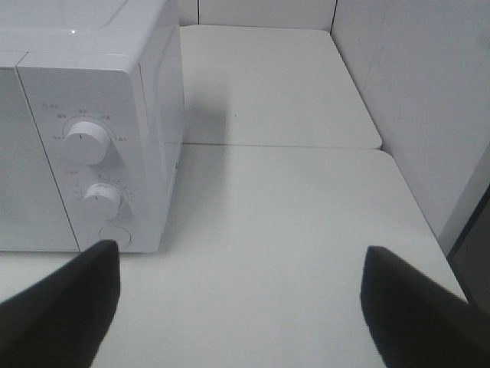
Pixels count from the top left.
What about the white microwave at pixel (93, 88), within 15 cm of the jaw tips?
No.
